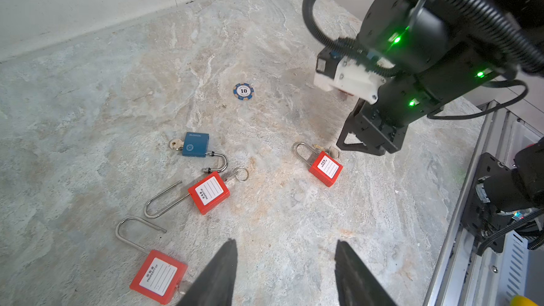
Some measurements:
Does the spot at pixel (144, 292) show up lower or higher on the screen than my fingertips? lower
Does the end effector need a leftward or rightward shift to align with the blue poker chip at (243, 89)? left
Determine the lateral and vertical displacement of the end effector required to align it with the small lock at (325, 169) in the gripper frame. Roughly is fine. 7 cm right, then 12 cm down
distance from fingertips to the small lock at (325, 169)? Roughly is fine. 26 cm
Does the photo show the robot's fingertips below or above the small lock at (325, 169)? below
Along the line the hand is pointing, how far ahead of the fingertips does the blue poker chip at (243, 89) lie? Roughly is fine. 35 cm
